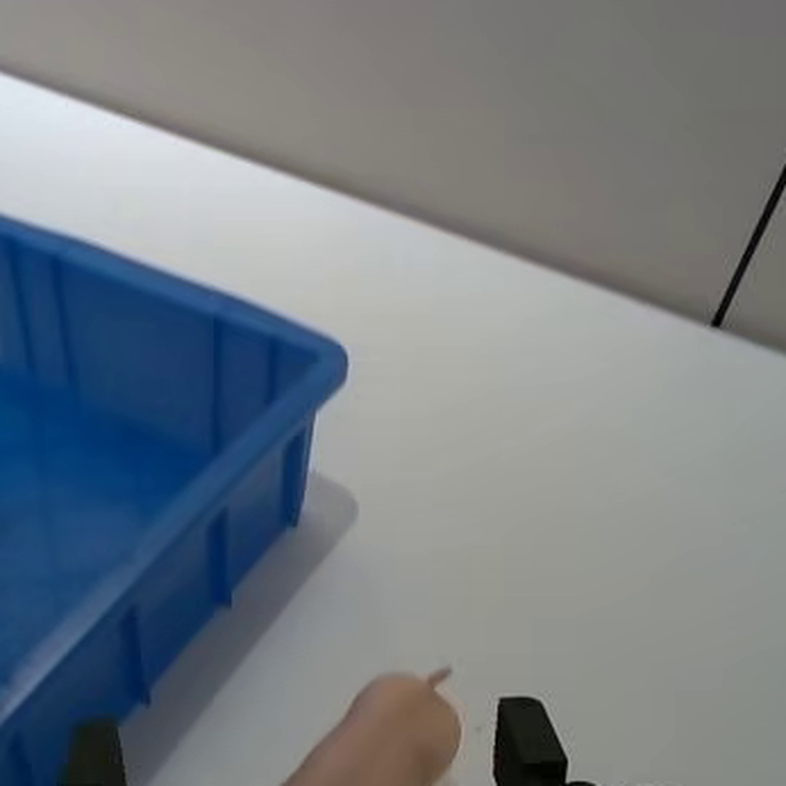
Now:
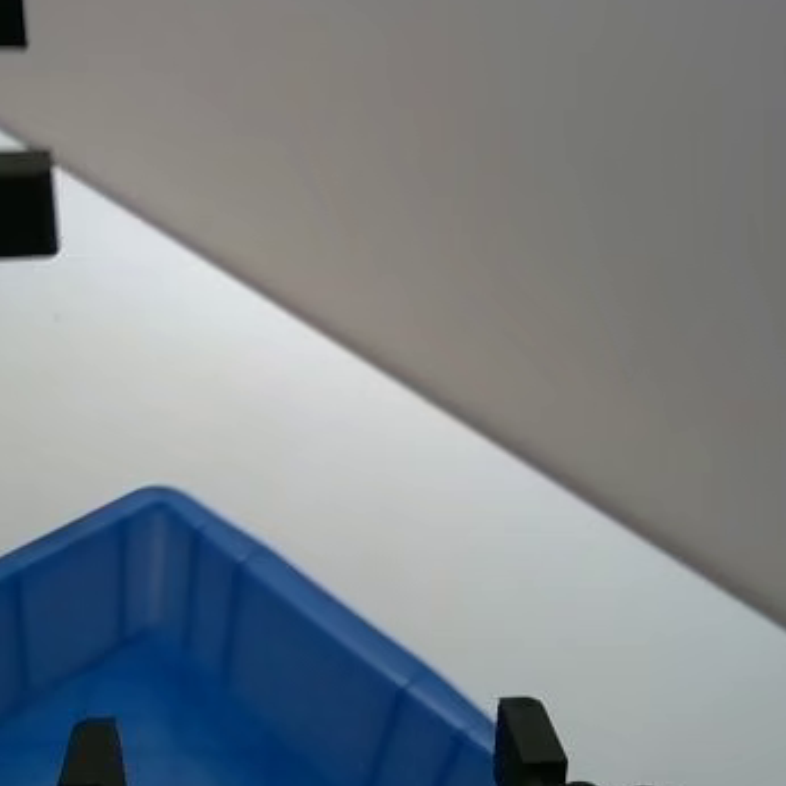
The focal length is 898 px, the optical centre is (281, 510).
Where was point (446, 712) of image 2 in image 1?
[259, 323]
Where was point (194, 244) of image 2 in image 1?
out of view
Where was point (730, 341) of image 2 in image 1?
[474, 12]
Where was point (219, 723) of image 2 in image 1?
[75, 422]
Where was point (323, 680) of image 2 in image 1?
[153, 343]
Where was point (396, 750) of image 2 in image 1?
[228, 383]
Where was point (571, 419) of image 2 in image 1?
[358, 135]
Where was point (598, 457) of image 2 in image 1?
[390, 166]
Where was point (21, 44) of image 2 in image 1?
out of view
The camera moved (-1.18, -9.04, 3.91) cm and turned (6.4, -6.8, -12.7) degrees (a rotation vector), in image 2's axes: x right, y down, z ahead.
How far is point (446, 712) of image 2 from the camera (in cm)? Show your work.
In image 1: (259, 323)
Lens distortion: small
Without the rotation = (259, 323) rotated by (-6.4, 6.8, 12.7) degrees = (395, 436)
Parallax in y = 436 - 712 = -276 px
Pixels from centre = 436 - 510 = -74 px
Depth = (focal length * move down - pixels from centre * move ahead) / parallax = (898 * (-9.04) - (-74) * 3.91) / (-276) = (-8117.92 - (-289.34)) / (-276) = -7828.58 / (-276) = 28.4 cm
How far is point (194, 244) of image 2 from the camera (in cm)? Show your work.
In image 1: out of view, so can't triangulate
Estimated depth: about 67.6 cm
